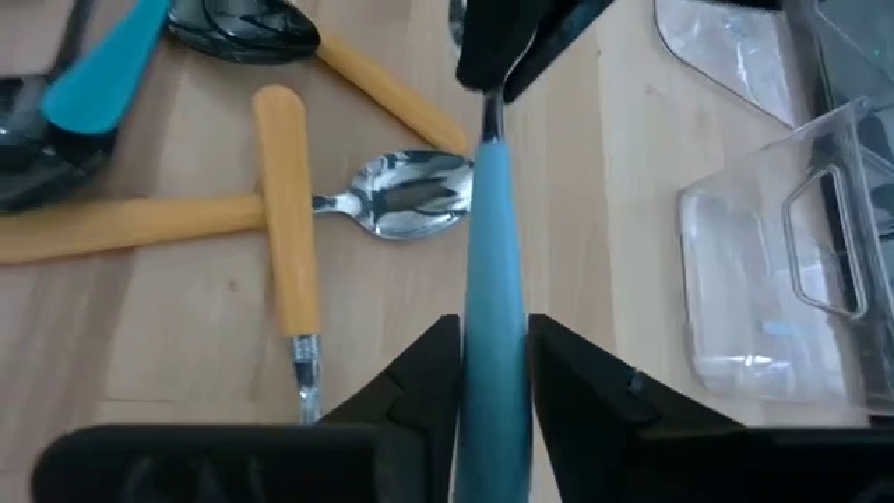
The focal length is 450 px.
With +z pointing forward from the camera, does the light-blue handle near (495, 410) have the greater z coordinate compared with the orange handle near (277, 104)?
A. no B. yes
A
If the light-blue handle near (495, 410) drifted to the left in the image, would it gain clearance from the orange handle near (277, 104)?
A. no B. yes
A
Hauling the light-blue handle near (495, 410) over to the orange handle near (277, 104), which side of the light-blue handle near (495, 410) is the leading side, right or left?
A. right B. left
B
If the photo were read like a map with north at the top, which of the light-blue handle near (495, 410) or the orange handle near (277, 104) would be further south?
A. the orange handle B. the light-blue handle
B
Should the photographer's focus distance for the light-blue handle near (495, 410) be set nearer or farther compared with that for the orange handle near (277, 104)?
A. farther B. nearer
B
